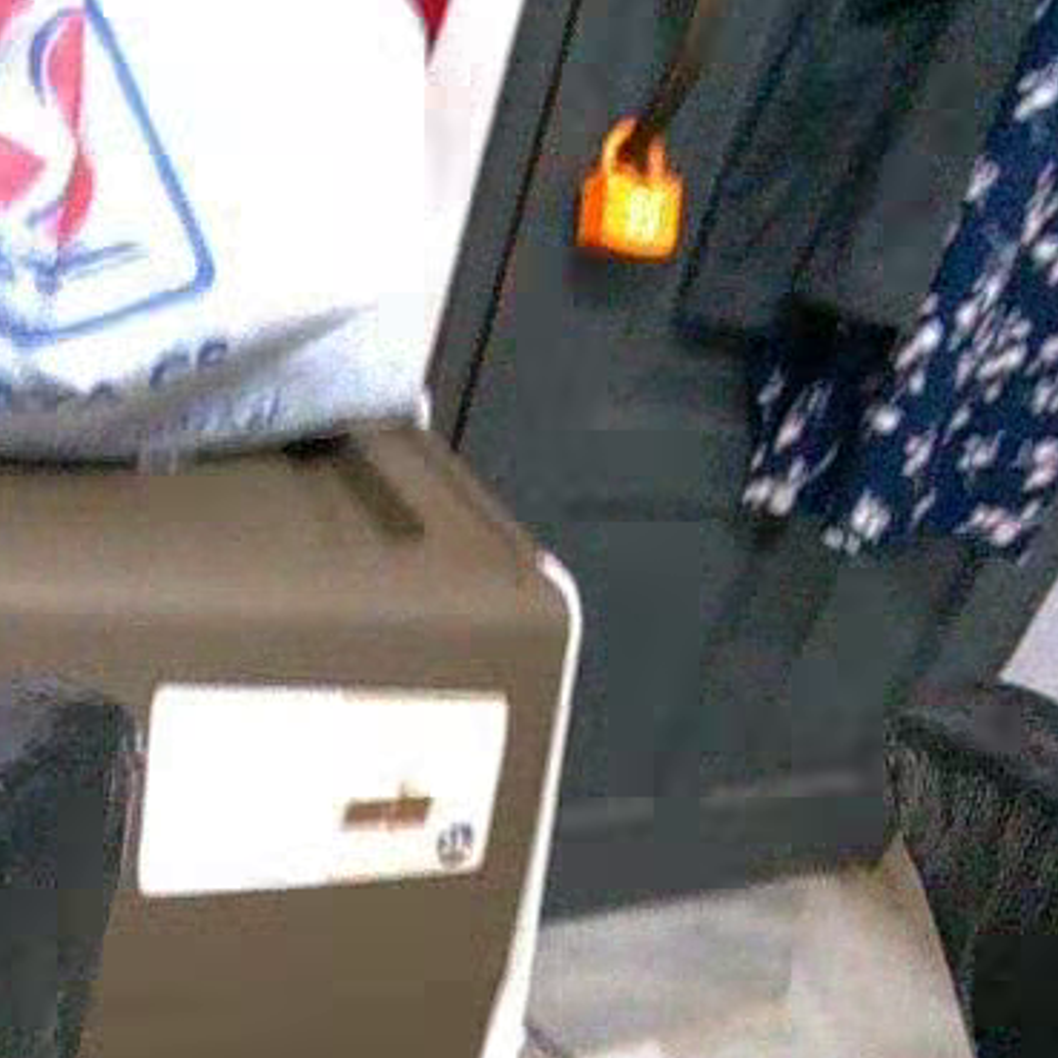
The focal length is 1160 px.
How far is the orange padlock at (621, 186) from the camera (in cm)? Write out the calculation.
Real size ~ 6.3 cm
Endpoints: (587, 182), (680, 195)
Size in pixels = sqrt((680 - 587)**2 + (195 - 182)**2) = 94 px
Depth = focal length * real size / size in pixels = 1160 * 6.3 / 94 = 77.7 cm
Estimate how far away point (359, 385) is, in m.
0.388
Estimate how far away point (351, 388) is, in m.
0.385
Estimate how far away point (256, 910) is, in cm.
30.9
